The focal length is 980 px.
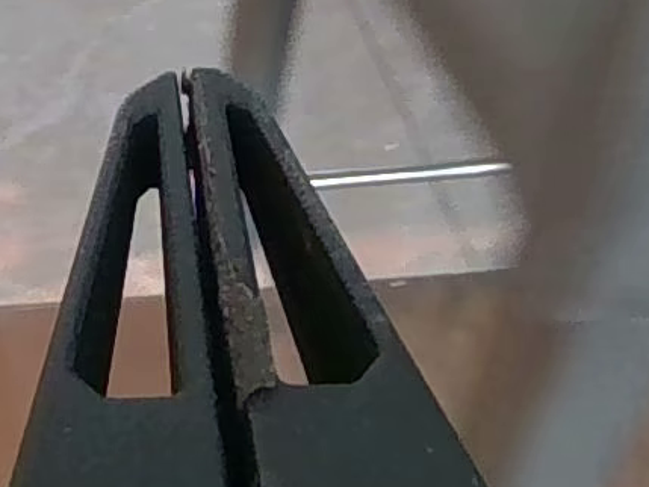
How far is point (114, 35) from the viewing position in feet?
3.97

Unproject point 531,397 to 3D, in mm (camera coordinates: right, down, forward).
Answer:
(64, 48, 343)

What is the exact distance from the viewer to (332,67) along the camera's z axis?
1215mm

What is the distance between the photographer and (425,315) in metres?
0.98

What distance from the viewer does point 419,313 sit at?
984 mm

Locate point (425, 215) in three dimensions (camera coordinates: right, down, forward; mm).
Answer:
(100, -32, 1068)

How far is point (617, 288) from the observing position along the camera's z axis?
0.30 metres

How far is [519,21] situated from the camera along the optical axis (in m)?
0.34

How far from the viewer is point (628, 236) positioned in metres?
0.29

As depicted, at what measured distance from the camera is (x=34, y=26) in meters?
1.20

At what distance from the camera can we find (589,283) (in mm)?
302
